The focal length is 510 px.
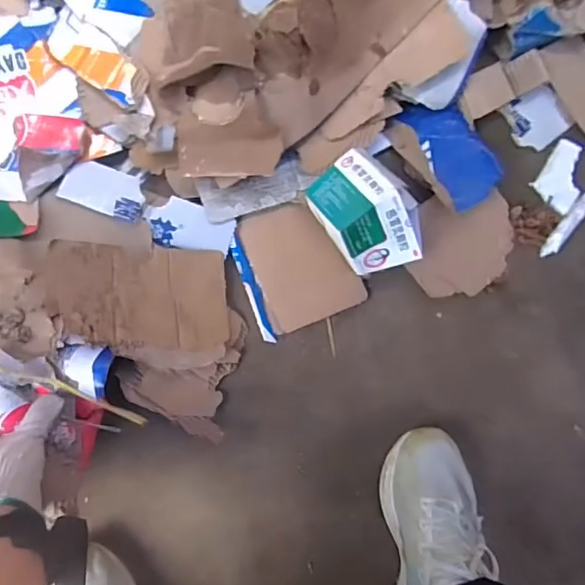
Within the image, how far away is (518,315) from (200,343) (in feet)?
1.356

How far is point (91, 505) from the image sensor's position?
55.8cm

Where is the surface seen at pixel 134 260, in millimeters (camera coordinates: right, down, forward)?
(-185, -35, 580)

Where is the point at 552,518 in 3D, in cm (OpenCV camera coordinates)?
(32.4, 28.8, 65.0)

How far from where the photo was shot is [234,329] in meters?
0.616

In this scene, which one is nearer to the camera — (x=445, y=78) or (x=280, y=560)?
(x=280, y=560)

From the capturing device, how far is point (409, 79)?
0.674 meters

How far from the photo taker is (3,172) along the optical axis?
576mm

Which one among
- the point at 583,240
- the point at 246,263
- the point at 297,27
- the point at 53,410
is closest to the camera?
the point at 53,410

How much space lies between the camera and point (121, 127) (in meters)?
0.600

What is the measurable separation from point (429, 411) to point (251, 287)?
0.274 m

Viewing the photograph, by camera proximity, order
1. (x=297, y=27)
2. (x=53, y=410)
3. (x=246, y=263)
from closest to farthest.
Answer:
(x=53, y=410)
(x=297, y=27)
(x=246, y=263)

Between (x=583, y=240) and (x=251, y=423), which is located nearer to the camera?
(x=251, y=423)

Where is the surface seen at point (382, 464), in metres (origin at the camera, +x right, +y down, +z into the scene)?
(0.110, 0.214, 0.623)

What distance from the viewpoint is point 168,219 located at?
617 mm

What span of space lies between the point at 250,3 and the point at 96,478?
1.945ft

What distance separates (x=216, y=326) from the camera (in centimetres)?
60.2

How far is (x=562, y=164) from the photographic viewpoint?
750 millimetres

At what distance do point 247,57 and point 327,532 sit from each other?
0.549 m

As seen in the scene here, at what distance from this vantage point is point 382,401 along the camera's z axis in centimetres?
64.2

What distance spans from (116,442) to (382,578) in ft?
1.191

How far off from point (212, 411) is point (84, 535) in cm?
20.6

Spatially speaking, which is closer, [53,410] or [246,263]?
[53,410]
